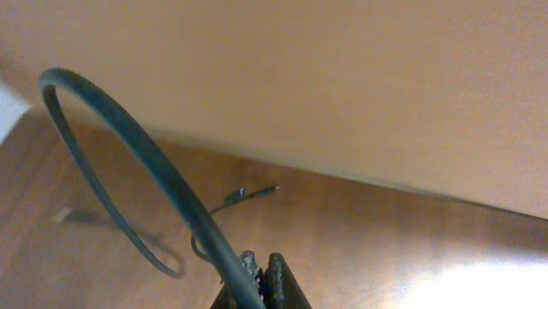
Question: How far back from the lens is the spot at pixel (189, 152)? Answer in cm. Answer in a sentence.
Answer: The distance from the camera to the spot at pixel (189, 152) is 44.5 centimeters.

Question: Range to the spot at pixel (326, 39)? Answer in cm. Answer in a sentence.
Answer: In camera coordinates, the spot at pixel (326, 39) has a depth of 21.8 centimeters.

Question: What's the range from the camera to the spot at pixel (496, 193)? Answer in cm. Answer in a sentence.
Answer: In camera coordinates, the spot at pixel (496, 193) has a depth of 33.8 centimeters.

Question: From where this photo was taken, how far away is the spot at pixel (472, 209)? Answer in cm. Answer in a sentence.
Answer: The distance between the lens and the spot at pixel (472, 209) is 37.0 centimeters.

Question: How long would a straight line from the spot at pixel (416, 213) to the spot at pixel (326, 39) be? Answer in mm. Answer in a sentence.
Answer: The distance separating the spot at pixel (416, 213) and the spot at pixel (326, 39) is roughly 257 millimeters.

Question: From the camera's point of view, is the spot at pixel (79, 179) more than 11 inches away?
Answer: Yes

